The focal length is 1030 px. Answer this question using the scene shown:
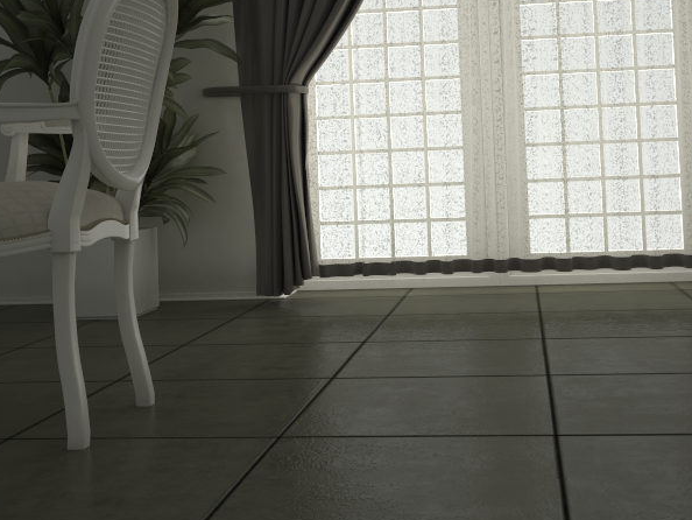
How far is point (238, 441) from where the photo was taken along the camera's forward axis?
227cm

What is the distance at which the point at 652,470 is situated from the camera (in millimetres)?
1911

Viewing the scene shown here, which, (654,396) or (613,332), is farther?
(613,332)

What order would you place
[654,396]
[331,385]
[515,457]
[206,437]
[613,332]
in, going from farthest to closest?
[613,332]
[331,385]
[654,396]
[206,437]
[515,457]

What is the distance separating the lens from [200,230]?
4.82 metres

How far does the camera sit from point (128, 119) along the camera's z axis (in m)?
2.44

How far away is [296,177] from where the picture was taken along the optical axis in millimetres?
4383

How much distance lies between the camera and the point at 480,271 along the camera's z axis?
455 centimetres

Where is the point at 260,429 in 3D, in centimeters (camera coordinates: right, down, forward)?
(-19, 37, 236)

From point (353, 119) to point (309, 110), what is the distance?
21 cm

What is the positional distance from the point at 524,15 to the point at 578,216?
36.0 inches

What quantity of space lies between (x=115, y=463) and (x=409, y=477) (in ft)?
1.99

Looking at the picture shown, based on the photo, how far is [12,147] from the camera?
9.00 feet

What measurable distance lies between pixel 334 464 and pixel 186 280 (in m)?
2.91

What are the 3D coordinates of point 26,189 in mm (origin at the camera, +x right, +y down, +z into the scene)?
(-718, -160, 2348)

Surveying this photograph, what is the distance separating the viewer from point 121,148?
243cm

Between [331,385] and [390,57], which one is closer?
[331,385]

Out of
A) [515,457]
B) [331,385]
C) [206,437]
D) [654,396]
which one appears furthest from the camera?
[331,385]

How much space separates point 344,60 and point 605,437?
9.13 feet

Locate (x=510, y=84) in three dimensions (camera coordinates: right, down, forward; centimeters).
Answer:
(74, -78, 452)

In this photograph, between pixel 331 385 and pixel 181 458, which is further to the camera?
pixel 331 385

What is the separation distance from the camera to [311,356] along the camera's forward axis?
3245mm

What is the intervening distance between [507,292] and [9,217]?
110 inches
